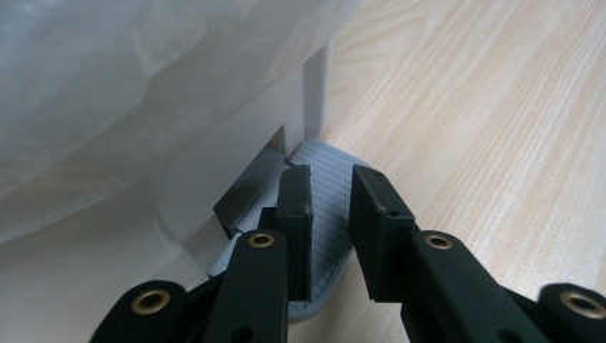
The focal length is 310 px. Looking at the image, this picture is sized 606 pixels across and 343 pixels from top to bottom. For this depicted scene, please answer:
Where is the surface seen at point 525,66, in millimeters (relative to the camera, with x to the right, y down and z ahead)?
(129, -61, 178)

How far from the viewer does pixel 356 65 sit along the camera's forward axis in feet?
0.617

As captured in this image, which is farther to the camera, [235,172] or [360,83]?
[360,83]

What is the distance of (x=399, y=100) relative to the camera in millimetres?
167

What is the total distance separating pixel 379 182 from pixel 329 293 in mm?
41

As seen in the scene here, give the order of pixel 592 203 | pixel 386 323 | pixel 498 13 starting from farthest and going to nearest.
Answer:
pixel 498 13, pixel 592 203, pixel 386 323

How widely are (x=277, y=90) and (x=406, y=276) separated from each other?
0.189 ft

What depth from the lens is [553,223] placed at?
120 mm

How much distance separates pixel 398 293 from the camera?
0.236 feet

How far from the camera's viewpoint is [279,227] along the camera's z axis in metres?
0.072

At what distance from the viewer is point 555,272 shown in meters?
0.109

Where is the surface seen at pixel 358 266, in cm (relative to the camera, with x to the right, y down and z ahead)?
(1.8, 3.1, 10.1)

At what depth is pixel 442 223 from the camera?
12.3 cm

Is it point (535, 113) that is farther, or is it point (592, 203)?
point (535, 113)

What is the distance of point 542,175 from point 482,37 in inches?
4.33

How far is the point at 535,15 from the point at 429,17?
69 millimetres

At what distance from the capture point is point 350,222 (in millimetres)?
97

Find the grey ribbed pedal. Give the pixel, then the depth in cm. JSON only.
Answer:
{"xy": [325, 177], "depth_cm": 11.2}
